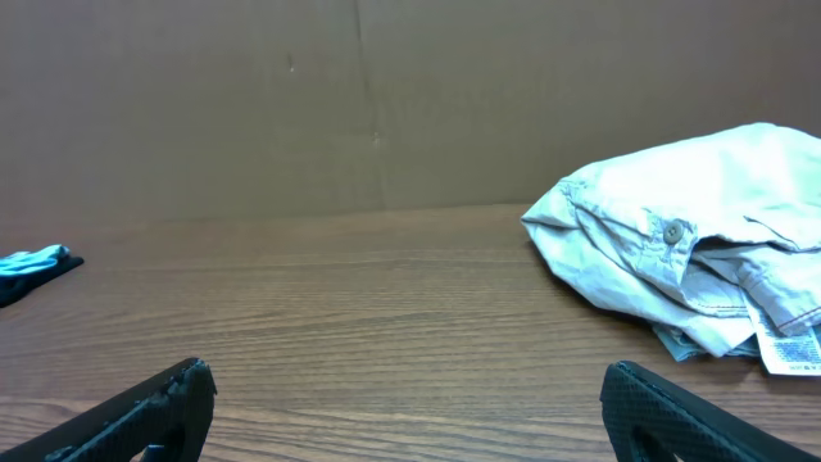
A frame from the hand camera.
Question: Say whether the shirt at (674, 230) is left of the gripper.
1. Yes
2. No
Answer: 2

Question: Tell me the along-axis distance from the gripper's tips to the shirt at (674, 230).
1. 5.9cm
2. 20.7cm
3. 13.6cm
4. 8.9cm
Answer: 2

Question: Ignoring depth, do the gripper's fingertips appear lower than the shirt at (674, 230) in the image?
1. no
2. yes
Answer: 2

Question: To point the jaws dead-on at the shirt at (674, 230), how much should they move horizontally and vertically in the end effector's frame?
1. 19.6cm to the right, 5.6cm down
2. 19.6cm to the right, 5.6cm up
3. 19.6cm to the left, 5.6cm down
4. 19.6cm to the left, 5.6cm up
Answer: 1

